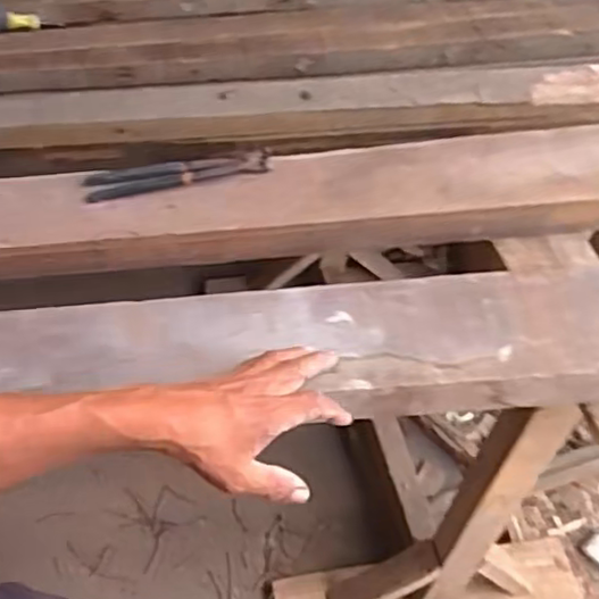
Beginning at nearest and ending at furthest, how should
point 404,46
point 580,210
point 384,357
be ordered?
1. point 384,357
2. point 580,210
3. point 404,46

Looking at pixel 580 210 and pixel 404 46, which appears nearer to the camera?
pixel 580 210

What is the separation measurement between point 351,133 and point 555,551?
3.178 feet

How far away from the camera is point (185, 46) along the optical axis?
37.52 inches

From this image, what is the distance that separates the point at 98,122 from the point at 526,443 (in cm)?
67.4

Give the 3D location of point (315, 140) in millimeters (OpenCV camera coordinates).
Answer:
(19, -208, 904)

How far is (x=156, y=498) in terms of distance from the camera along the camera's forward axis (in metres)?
1.479

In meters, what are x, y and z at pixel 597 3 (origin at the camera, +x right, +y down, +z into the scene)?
(0.422, -0.428, 1.041)

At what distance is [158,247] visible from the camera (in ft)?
2.581

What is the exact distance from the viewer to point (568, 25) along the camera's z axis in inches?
40.30

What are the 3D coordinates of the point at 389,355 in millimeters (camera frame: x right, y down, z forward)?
(80, 49, 687)

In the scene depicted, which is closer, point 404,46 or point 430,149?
point 430,149

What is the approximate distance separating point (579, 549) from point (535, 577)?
166mm

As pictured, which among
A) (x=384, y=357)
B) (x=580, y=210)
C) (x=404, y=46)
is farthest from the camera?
(x=404, y=46)

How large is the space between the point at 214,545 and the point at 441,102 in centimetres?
99.0

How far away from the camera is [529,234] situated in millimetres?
859

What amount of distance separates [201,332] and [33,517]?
37.18 inches

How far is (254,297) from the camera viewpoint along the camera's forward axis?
718 mm

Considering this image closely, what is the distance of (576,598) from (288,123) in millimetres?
1071

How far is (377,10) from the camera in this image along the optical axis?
1.016 m

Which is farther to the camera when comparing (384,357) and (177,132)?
(177,132)

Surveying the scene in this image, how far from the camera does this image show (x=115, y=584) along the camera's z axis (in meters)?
1.381

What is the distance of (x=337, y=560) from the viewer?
1.437 m
